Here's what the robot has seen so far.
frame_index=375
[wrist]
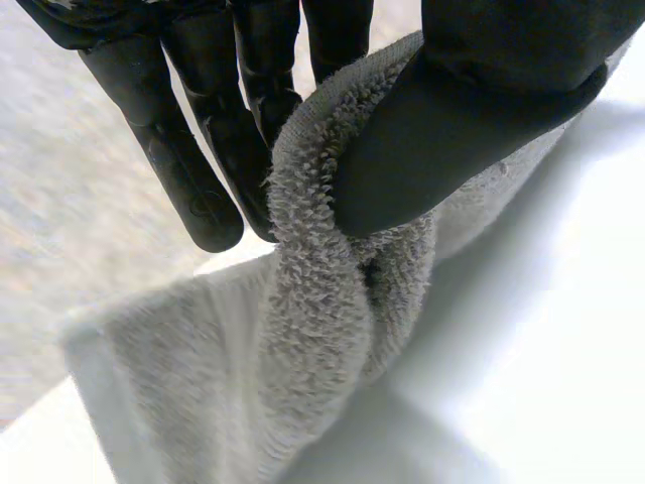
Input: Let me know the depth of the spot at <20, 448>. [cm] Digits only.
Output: 46.4
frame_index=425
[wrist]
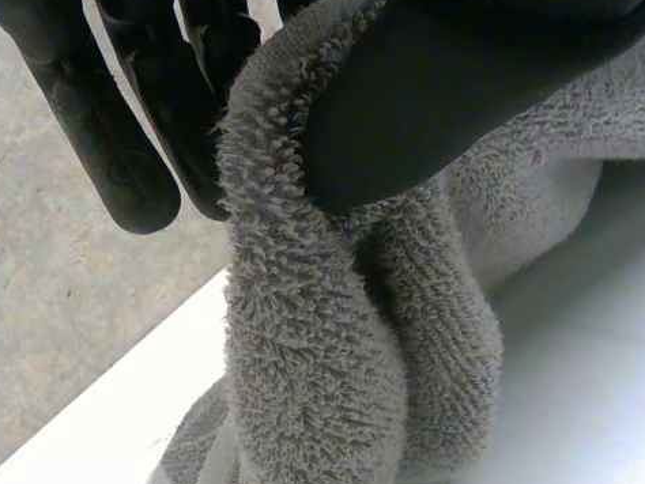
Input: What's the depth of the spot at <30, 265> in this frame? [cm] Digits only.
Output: 57.4
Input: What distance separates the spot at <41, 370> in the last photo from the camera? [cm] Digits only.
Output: 58.8
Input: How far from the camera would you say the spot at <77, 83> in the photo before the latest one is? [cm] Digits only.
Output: 53.3
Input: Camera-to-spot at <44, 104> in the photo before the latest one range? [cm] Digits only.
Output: 51.8
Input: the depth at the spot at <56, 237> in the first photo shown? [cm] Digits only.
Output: 54.1
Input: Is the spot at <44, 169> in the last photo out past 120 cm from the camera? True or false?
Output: False
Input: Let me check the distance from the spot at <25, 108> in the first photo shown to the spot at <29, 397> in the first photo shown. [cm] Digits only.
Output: 39.1
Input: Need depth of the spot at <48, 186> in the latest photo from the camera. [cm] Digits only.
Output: 57.6
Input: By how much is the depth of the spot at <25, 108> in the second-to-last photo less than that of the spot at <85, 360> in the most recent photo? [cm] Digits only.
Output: 10.3
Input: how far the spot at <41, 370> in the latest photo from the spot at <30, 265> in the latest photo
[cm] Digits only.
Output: 12.0
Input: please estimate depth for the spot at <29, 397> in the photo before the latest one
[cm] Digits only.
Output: 54.4
